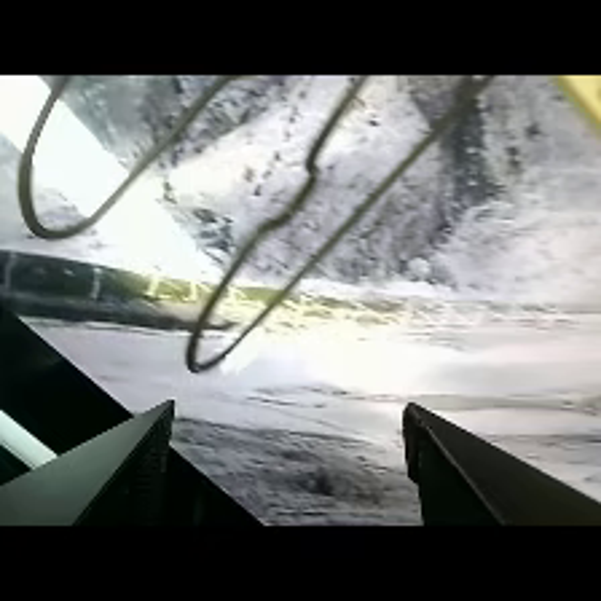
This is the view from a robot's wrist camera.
Q: the depth at point (148,97)? (in centimetres)
A: 28.7 cm.
Q: Distance of point (240,317) from camera < 20 cm?
A: No.
Q: If I'm looking through this camera, how far away is point (344,135)? (in centimetres)
A: 30.0 cm.
